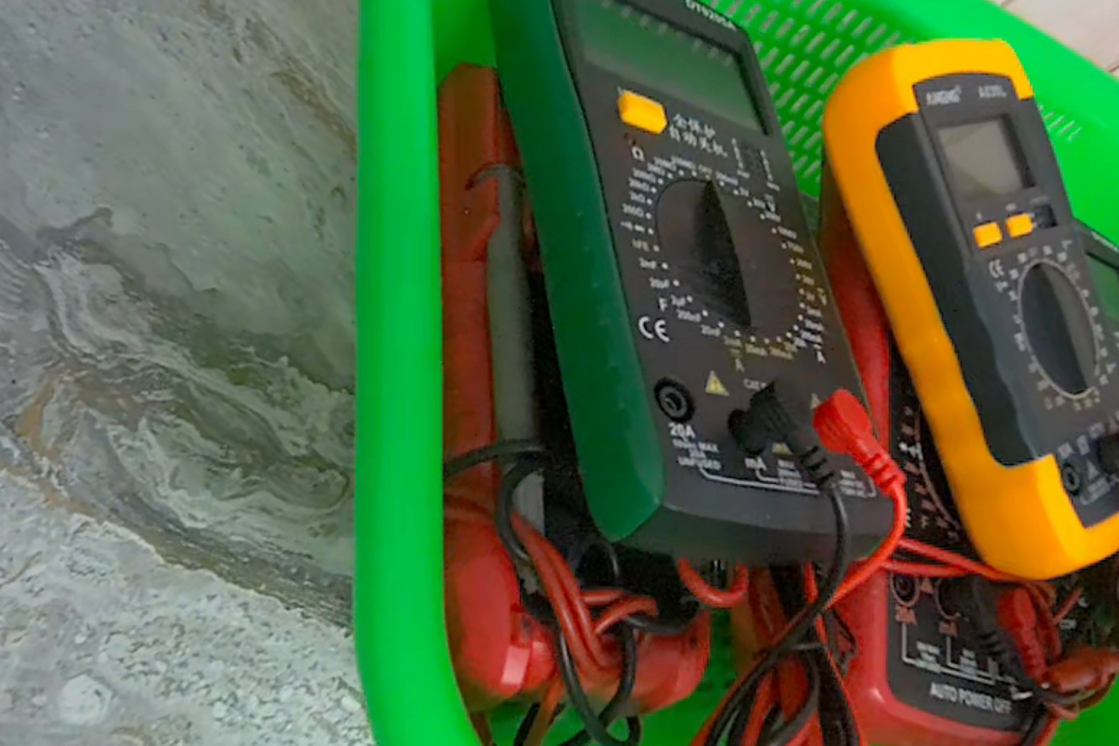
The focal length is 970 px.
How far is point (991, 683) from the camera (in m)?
0.274
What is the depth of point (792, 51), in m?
0.330
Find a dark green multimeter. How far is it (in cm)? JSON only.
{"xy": [673, 231], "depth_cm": 23.3}
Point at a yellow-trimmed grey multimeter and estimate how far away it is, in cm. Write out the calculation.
Position in the image: (942, 164)
Opposite edges: (898, 47), (1095, 562)
Apparent span = √((1095 - 898)² + (562 - 47)²) = 551 px
True span ≈ 13.6 cm
Depth = focal length × true span / apparent span = 970 × 13.6 / 551 = 23.9 cm
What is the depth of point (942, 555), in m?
0.259
